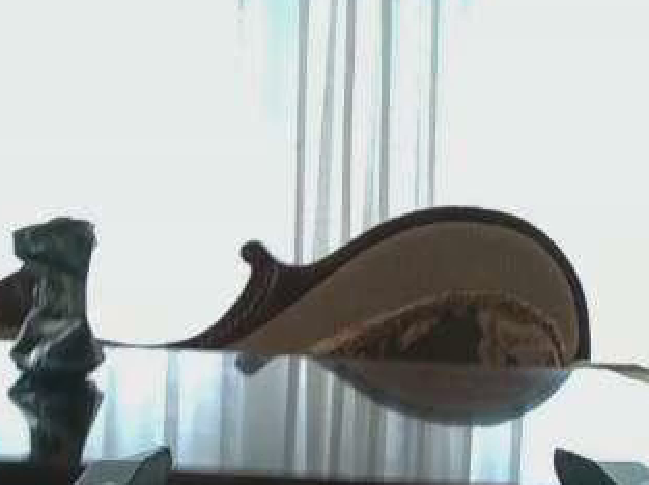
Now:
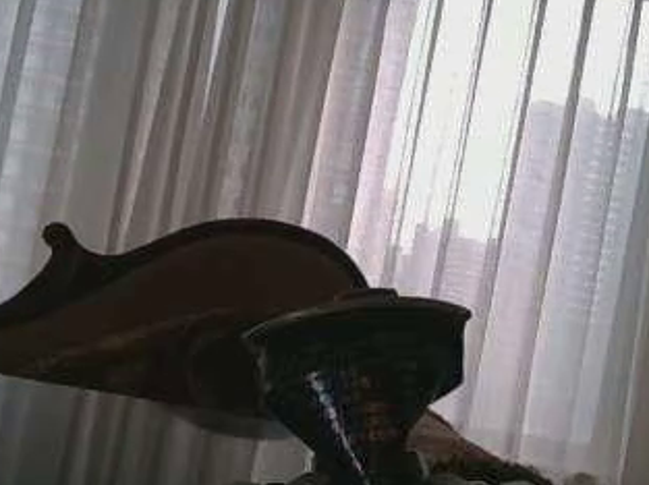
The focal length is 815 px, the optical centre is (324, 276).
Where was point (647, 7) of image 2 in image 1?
out of view
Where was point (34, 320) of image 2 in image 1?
[244, 335]
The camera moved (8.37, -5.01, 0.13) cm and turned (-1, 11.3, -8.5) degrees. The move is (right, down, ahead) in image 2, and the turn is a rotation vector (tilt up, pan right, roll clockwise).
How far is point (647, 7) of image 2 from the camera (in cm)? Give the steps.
Match in image 1: out of view, so can't triangulate
Depth by eye ≈ 271.7 cm
